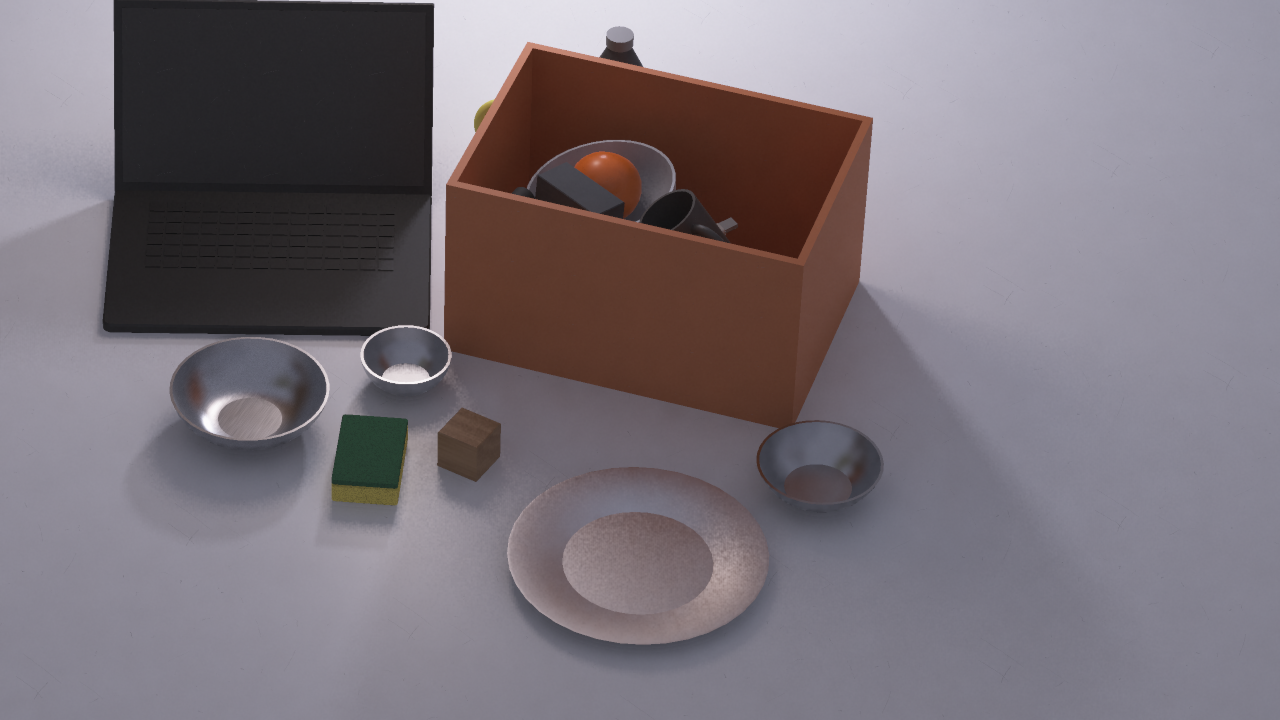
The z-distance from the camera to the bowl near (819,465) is 5.1 m.
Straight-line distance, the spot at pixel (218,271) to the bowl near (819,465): 0.7 m.
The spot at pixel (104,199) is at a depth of 5.3 m.
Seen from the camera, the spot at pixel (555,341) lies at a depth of 5.1 m.
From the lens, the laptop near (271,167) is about 5.3 m away.
